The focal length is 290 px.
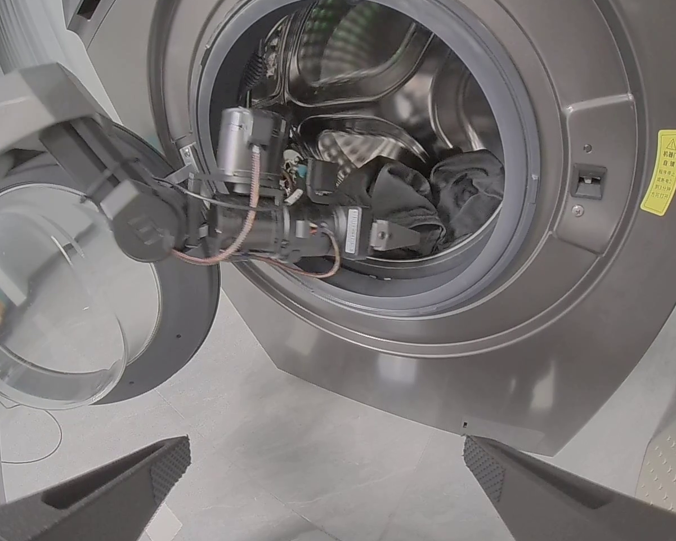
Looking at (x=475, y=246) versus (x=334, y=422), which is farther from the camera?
(x=334, y=422)

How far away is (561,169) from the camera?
0.514 ft

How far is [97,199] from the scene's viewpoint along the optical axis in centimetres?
17.4

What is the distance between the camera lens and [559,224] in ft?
0.58

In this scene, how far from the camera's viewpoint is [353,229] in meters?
0.28

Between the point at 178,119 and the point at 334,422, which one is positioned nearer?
the point at 178,119

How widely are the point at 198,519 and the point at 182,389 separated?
0.37m

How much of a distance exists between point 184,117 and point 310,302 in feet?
0.93

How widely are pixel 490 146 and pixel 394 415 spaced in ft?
1.64

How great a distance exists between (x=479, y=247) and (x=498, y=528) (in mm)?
437

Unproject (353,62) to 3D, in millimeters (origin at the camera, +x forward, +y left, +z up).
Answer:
(427, -29, 343)

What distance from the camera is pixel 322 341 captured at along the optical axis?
0.45m

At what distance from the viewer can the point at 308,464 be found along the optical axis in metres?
0.49

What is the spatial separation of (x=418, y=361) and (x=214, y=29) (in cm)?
41.4

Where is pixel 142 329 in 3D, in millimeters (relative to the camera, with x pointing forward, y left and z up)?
(341, 265, -77)

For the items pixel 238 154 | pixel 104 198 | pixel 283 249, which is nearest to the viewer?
pixel 104 198

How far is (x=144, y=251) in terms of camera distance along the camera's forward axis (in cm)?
19.4

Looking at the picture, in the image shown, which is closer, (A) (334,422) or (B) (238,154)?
(B) (238,154)

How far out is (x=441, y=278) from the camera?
0.30 meters

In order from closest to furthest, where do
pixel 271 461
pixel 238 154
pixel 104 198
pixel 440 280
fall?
pixel 104 198
pixel 238 154
pixel 440 280
pixel 271 461

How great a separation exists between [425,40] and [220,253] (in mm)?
404

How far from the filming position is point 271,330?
20.46 inches

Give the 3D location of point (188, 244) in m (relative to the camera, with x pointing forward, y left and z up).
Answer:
(0.221, 0.121, 0.023)
